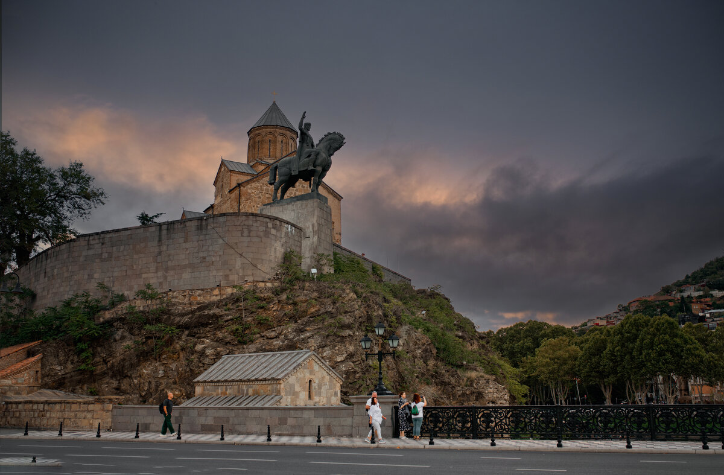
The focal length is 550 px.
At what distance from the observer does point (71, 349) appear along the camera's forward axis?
83.4 feet

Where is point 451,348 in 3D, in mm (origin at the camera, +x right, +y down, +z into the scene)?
(5139, 6367, 31281)

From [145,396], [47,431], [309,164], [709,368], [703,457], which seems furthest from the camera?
[709,368]

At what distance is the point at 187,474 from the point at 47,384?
18.6 metres

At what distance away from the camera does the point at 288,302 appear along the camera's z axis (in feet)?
84.5

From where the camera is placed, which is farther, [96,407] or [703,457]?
[96,407]

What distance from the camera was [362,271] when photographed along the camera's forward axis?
112 ft

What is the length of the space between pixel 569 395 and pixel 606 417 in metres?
71.8

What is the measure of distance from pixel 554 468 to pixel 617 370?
46.3 meters

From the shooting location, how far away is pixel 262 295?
1025 inches

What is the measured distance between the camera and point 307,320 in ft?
81.7

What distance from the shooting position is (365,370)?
2366 cm

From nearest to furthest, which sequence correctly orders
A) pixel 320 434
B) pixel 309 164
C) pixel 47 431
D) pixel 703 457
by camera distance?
1. pixel 703 457
2. pixel 320 434
3. pixel 47 431
4. pixel 309 164

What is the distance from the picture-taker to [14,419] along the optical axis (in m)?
21.4

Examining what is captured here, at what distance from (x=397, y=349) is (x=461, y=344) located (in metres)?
7.56

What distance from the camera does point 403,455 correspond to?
12.6m

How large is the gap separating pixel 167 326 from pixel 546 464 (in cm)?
1913

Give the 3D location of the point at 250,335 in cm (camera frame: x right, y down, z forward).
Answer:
(-500, 442, 2452)

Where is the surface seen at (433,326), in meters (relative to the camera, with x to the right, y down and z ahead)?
(4.23, 5.24, 32.25)

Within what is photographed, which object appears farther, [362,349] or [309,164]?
[309,164]

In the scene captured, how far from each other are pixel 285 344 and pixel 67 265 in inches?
541

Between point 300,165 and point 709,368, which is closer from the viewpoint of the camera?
point 300,165

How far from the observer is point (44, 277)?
99.0ft
